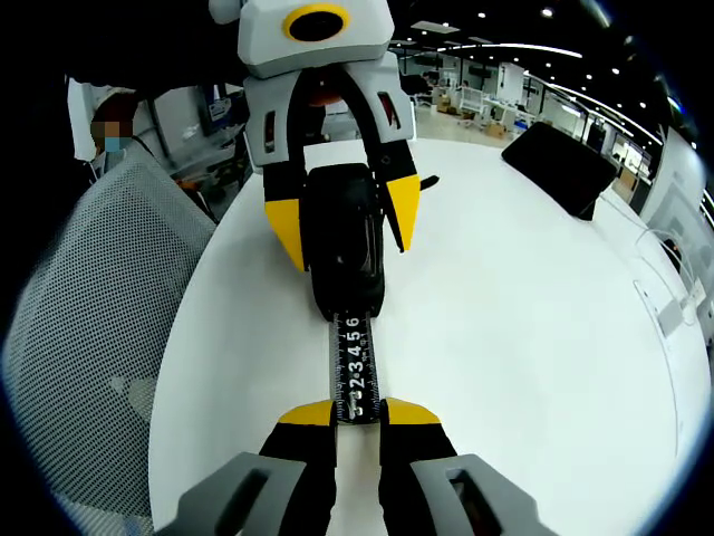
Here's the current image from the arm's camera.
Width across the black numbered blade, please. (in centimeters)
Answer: 2.3 centimeters
